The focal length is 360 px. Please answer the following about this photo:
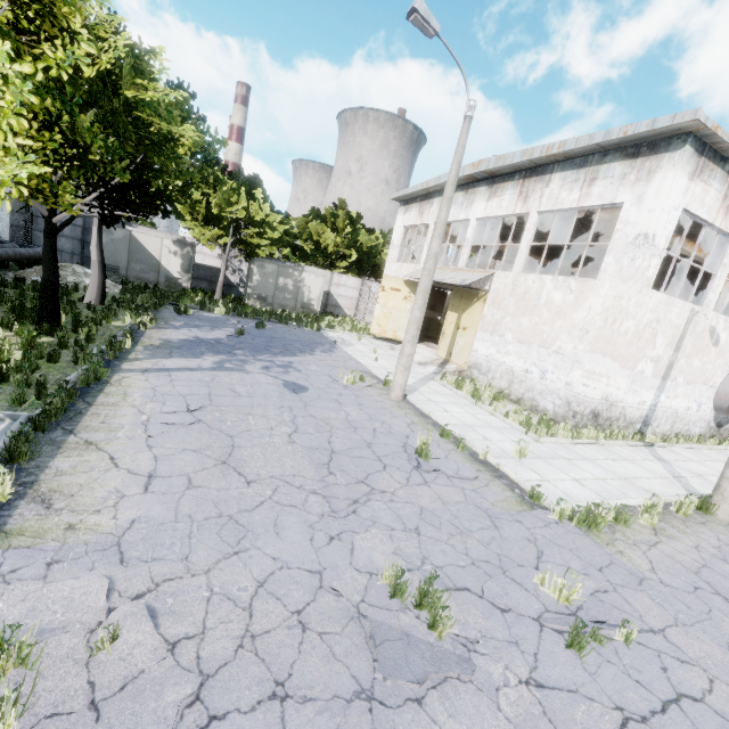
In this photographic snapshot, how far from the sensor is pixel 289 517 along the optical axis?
205 inches

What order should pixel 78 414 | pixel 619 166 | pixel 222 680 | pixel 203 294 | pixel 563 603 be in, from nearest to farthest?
1. pixel 222 680
2. pixel 563 603
3. pixel 78 414
4. pixel 619 166
5. pixel 203 294

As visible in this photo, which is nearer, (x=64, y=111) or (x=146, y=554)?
(x=146, y=554)

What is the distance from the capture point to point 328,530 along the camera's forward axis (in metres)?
5.15

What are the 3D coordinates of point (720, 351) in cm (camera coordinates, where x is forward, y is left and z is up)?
(1497, -1462, 54)

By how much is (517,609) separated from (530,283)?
13.8 meters

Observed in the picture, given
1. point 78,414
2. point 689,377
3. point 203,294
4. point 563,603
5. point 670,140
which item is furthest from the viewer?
point 203,294

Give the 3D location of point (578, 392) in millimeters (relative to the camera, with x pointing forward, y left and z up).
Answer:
(13016, -7626, -997)

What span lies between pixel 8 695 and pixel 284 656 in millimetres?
1933

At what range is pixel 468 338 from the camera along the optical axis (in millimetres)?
18547

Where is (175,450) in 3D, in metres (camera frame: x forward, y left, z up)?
(6.21, 3.21, -1.47)

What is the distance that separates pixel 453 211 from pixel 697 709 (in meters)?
21.3

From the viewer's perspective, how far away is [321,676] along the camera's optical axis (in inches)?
128

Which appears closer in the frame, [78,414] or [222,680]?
[222,680]

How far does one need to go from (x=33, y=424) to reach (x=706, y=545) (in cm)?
1241

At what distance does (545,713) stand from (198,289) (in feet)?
86.5

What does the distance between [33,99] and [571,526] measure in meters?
10.8

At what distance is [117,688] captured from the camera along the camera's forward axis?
2.84 metres

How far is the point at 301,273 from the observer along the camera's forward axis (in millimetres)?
26656

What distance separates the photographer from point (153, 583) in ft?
12.3

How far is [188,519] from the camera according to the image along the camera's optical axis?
473 cm

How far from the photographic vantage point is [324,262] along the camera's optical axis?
103 feet

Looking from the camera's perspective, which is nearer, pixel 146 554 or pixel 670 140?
pixel 146 554
